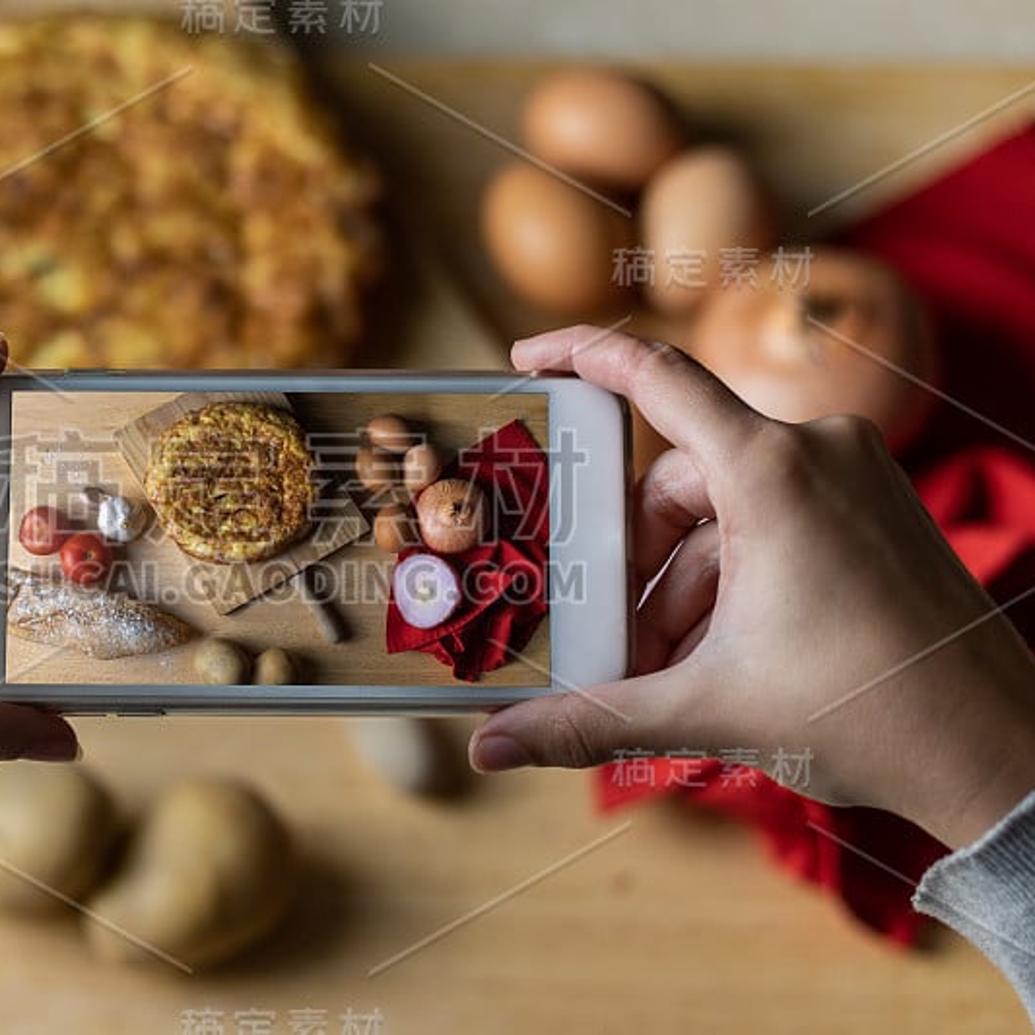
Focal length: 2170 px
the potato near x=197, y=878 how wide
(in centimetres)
6.4

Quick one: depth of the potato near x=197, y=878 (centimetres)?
82.4

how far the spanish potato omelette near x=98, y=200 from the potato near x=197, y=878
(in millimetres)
265

